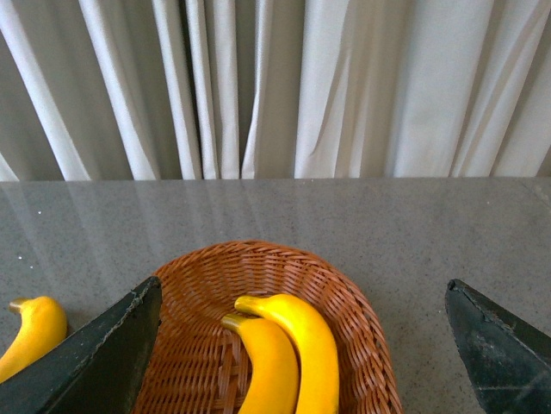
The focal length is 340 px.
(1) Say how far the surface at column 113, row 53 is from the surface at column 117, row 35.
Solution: Around 2.7 centimeters.
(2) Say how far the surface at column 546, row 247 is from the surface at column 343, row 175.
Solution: Around 32.3 centimeters.
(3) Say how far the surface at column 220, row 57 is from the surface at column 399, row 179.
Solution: Around 37.6 centimeters.
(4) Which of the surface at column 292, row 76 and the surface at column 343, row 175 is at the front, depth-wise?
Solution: The surface at column 292, row 76.
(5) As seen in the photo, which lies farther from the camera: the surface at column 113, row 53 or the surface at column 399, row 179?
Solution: The surface at column 399, row 179.
